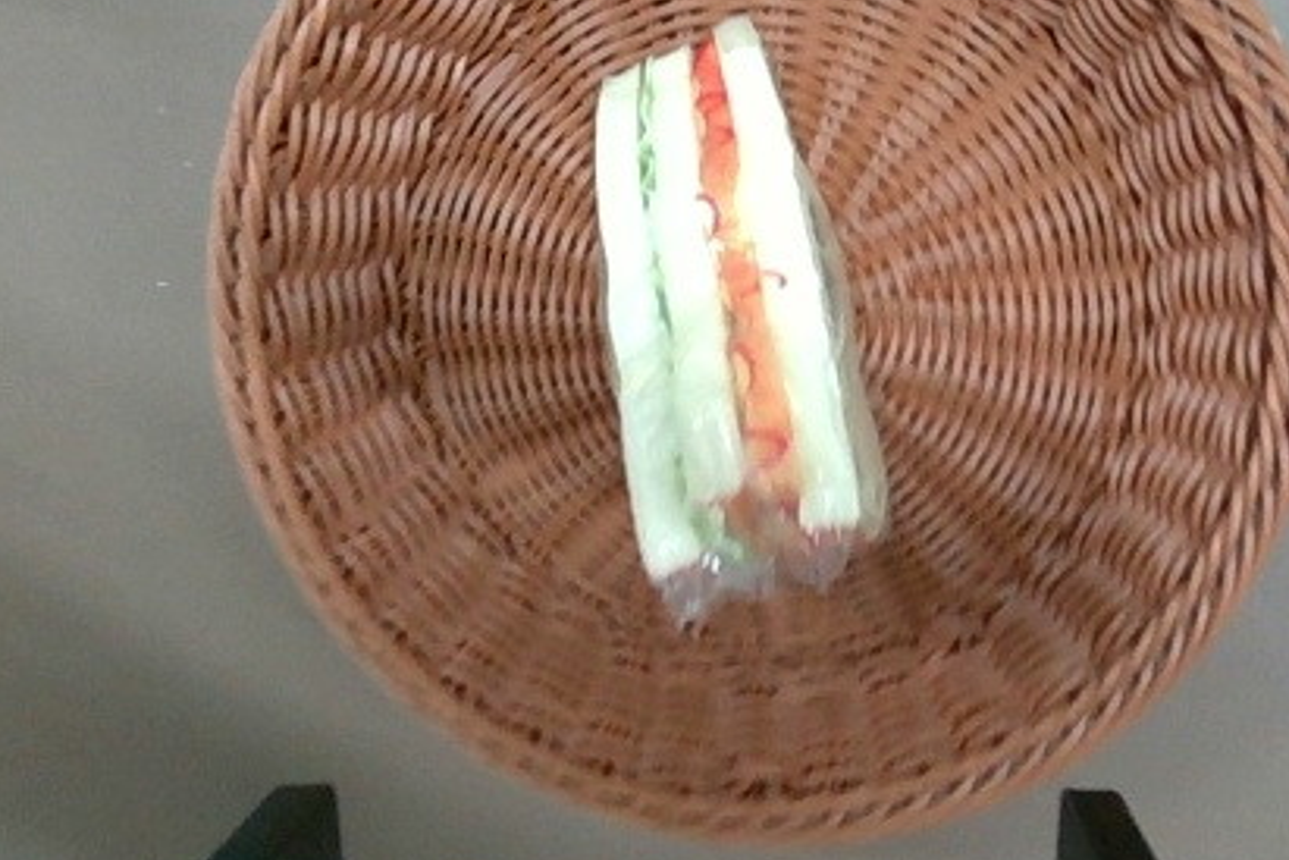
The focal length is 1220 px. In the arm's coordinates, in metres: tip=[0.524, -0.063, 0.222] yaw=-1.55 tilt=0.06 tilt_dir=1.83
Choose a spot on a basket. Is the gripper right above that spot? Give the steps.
Basket: at (1108, 434)
Where the gripper would land: (765, 586)
Offset right in the picture ≈ 0.092 m
Offset up in the picture ≈ 0.010 m
Picture right, in the arm's axes = (cos(yaw), sin(yaw)) = (cos(-1.55), sin(-1.55)) = (0.021, -1.000)
Picture up, in the arm's axes = (-sin(yaw), cos(yaw)) = (1.000, 0.021)
Move = offset right * picture right + offset up * picture up = 0.092 * (0.021, -1.000) + 0.010 * (1.000, 0.021) = (0.012, -0.092) m
Target = tip + move = (0.524, -0.063) + (0.012, -0.092) = (0.536, -0.155) m
Distance to move = sqrt(0.012^2 + (-0.092)^2) = 0.093 m
Lined up (within 0.02 m)? 0.093 >= 0.02, so no
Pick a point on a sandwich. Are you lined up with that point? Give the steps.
Sandwich: at (726, 327)
Where the gripper would land: (765, 586)
Offset right in the picture ≈ -0.010 m
Offset up in the picture ≈ 0.052 m
Picture right, in the arm's axes = (cos(yaw), sin(yaw)) = (cos(-1.55), sin(-1.55)) = (0.021, -1.000)
Picture up, in the arm's axes = (-sin(yaw), cos(yaw)) = (1.000, 0.021)
Move = offset right * picture right + offset up * picture up = -0.010 * (0.021, -1.000) + 0.052 * (1.000, 0.021) = (0.052, 0.011) m
Target = tip + move = (0.524, -0.063) + (0.052, 0.011) = (0.576, -0.052) m
Distance to move = sqrt(0.052^2 + 0.011^2) = 0.053 m
Lined up (within 0.02 m)? 0.053 >= 0.02, so no
